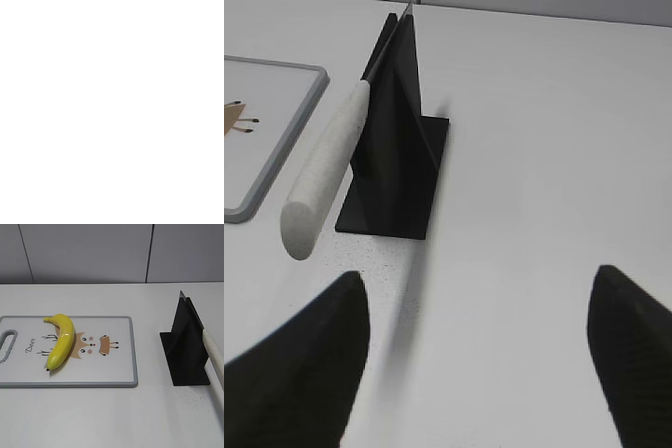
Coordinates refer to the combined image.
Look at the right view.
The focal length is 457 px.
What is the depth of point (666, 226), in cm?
42.1
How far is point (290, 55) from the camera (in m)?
0.562
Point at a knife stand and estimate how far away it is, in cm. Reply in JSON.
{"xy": [396, 140], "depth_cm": 38.4}
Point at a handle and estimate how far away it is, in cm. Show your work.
Position in the image: (329, 165)
Edges: (306, 159), (344, 176)
Apparent size = √((344 - 306)² + (176 - 159)²) = 42 px
Real size ≈ 2.3 cm
Depth = focal length · real size / apparent size = 457 · 2.3 / 42 = 25.0 cm
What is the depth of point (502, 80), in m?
0.552
